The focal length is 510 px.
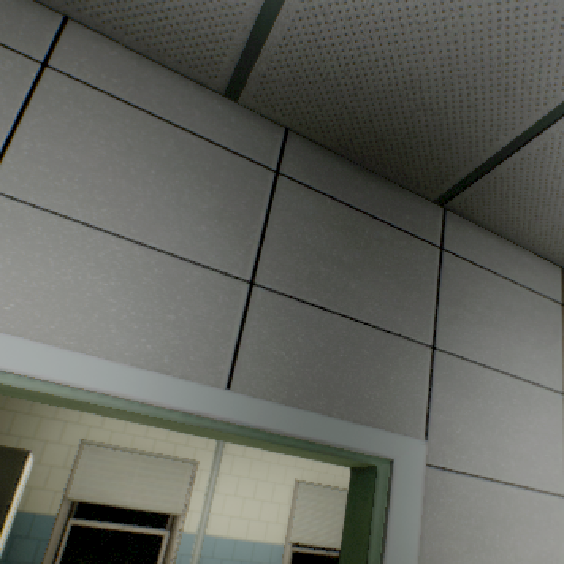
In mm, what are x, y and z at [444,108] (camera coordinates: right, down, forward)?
(599, -619, 1864)

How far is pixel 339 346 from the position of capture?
1.89m

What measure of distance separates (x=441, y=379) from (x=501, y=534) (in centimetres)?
68

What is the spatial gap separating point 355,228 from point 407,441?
0.89m

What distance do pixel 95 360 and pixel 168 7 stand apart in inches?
44.8

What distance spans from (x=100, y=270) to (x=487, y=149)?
4.85 feet

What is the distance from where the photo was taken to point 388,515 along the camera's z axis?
1679 millimetres

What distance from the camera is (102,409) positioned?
157 cm

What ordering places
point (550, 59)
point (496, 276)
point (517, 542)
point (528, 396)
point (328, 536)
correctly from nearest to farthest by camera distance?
point (550, 59), point (517, 542), point (528, 396), point (496, 276), point (328, 536)

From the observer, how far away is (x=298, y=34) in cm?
176

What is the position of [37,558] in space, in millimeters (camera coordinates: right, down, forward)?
(-2545, 2937, 5415)

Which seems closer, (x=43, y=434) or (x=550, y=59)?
(x=550, y=59)

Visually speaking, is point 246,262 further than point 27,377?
Yes

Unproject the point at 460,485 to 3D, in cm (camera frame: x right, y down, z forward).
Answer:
(71, 82, 187)

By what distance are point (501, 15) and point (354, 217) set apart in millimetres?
872

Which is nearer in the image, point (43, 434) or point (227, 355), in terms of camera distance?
point (227, 355)

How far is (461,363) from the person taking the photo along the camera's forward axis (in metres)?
2.09

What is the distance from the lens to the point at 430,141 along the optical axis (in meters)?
2.02

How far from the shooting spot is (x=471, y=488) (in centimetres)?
188

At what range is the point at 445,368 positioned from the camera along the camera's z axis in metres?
2.05

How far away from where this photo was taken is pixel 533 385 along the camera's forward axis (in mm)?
2207

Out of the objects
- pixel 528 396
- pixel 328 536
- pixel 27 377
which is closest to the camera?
pixel 27 377

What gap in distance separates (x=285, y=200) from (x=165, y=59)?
0.63m
